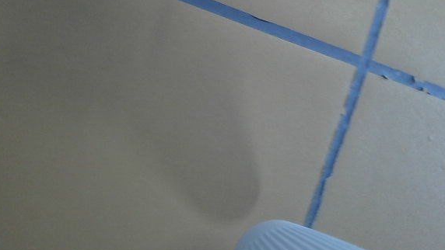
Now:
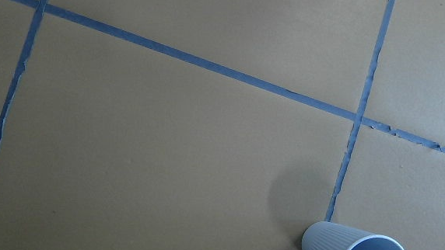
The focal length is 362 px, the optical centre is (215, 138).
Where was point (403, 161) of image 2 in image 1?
[433, 130]
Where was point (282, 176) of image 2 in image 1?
[241, 147]
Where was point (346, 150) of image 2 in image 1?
[343, 110]
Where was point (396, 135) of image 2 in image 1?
[423, 90]
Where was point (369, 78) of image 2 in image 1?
[383, 1]
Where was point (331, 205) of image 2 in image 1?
[316, 194]
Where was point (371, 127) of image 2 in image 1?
[384, 77]
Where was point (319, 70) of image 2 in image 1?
out of view
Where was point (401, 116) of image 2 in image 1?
[431, 61]
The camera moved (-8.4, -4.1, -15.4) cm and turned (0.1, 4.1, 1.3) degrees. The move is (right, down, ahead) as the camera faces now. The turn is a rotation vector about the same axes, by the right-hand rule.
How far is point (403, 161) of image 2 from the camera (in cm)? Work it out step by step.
Match in image 1: (433, 130)
Lens distortion: small
Corrected for the turn = (433, 130) rotated by (-0.1, -4.1, -1.3) degrees = (399, 126)
Parallax in y = 126 - 161 = -35 px
Pixels from centre = 126 - 138 = -12 px
Depth = (focal length * move down - pixels from centre * move ahead) / parallax = (362 * (-4.1) - (-12) * (-15.4)) / (-35) = (-1484.2 - 184.8) / (-35) = -1669 / (-35) = 47.7 cm
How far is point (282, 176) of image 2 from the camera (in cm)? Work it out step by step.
Match in image 1: (241, 147)
Lens distortion: small
Corrected for the turn = (241, 147) rotated by (-0.1, -4.1, -1.3) degrees = (215, 147)
Parallax in x = 215 - 282 = -67 px
Pixels from centre = 215 - 215 = 0 px
Depth = (focal length * move right - pixels from centre * move ahead) / parallax = (362 * (-8.4) - 0 * (-15.4)) / (-67) = (-3040.8 - 0) / (-67) = -3040.8 / (-67) = 45.4 cm
